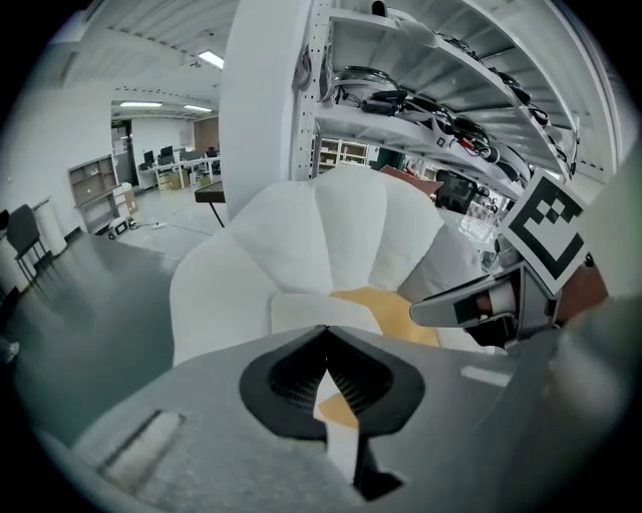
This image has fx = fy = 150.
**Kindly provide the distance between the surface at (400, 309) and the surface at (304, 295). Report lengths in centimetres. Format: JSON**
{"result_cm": 30.4}

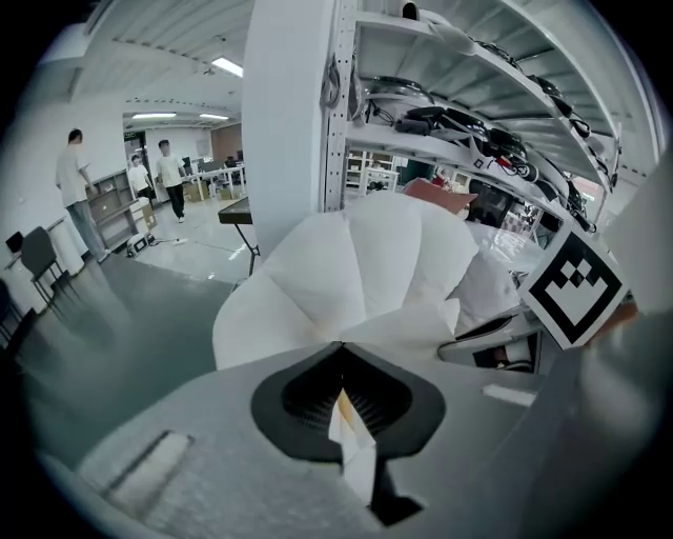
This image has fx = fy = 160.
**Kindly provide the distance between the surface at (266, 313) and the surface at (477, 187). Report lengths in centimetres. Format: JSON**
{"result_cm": 196.7}

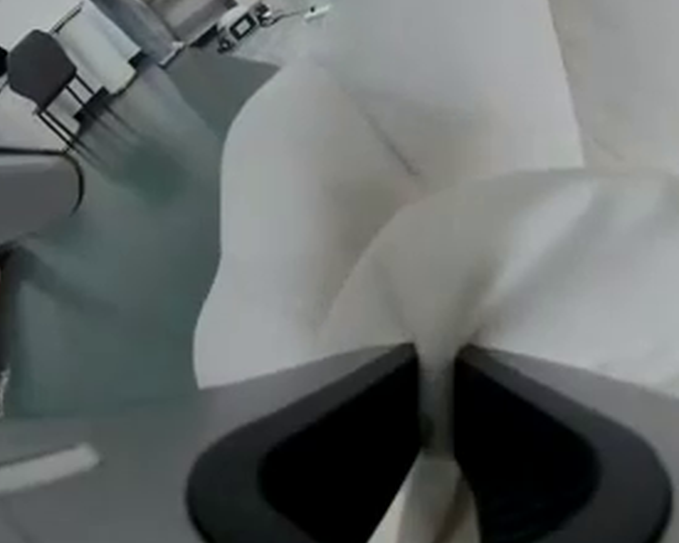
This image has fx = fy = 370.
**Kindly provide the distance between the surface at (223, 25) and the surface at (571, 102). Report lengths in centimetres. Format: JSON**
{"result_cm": 328.4}

